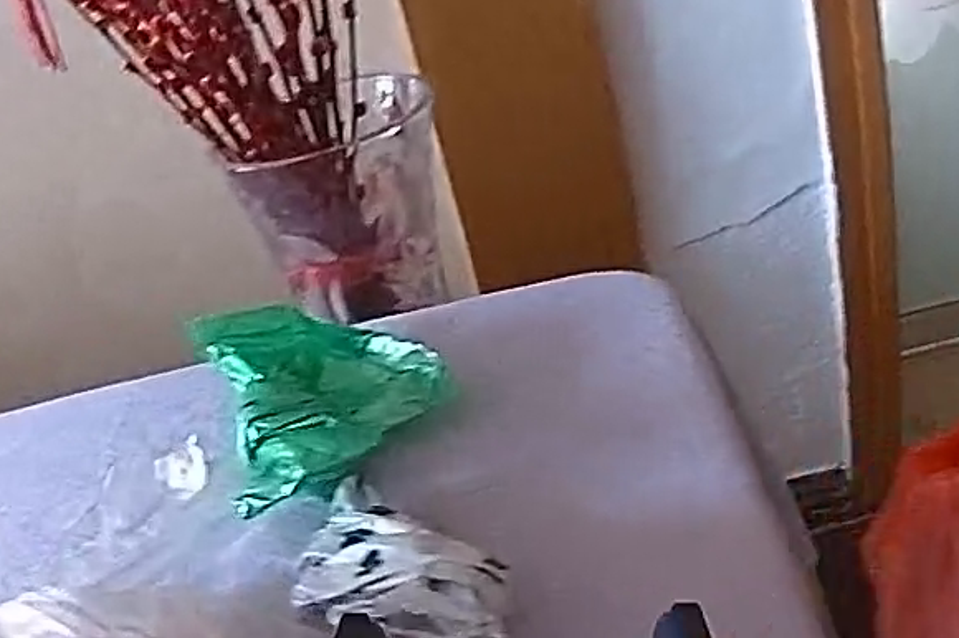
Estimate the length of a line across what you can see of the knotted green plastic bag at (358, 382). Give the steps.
Actual size: about 7.4 cm
Edges: (236, 414), (443, 360)
Size in the image = sqrt((443 - 236)^2 + (414 - 360)^2) = 214 px
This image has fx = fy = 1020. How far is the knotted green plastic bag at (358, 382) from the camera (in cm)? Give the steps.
Distance = focal length * actual size / size in the image = 1020 * 7.4 / 214 = 35.3 cm
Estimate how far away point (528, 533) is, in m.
0.29
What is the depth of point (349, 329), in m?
0.37
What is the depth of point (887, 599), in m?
0.24
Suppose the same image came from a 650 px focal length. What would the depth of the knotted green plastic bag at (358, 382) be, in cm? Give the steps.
Distance = focal length * actual size / size in the image = 650 * 7.4 / 214 = 22.5 cm
